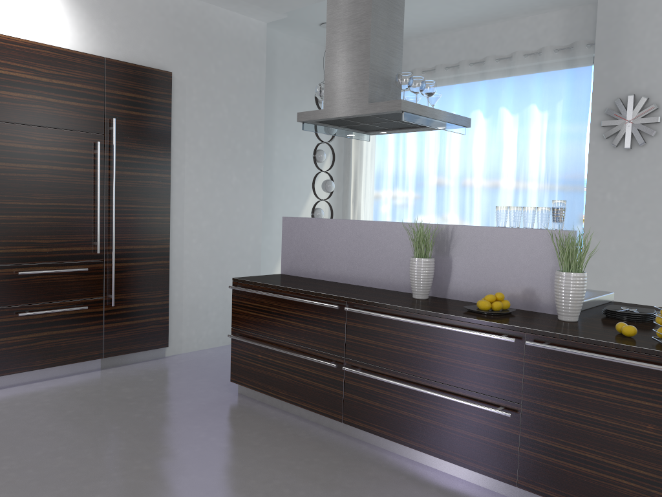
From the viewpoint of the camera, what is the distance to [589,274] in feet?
18.6

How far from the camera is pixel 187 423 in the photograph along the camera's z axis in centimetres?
360

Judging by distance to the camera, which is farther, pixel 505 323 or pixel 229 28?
pixel 229 28

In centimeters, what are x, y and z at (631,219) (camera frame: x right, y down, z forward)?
(283, -27, 540)

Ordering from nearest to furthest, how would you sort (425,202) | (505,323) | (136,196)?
(505,323)
(136,196)
(425,202)

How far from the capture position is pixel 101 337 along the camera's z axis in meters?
4.63

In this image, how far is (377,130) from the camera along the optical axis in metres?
4.81

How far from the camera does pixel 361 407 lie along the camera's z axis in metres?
3.35

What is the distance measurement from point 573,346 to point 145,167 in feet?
12.0

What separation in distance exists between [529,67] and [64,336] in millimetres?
5205

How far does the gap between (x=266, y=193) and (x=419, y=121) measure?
134 inches

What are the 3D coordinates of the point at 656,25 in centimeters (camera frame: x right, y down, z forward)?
(296, -203, 521)

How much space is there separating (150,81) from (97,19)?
60 cm

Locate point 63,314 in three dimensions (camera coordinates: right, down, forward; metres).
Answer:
(-2.05, 0.51, 4.40)

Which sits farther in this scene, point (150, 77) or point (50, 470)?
point (150, 77)

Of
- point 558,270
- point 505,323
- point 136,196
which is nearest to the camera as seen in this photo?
point 505,323

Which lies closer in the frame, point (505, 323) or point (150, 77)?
point (505, 323)

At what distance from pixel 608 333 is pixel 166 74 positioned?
3.99 m

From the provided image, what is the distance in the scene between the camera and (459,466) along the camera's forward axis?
115 inches

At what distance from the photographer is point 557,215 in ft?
9.94

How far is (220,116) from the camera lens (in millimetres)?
5408

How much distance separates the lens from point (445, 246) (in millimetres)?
3475

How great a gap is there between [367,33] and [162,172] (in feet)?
7.02
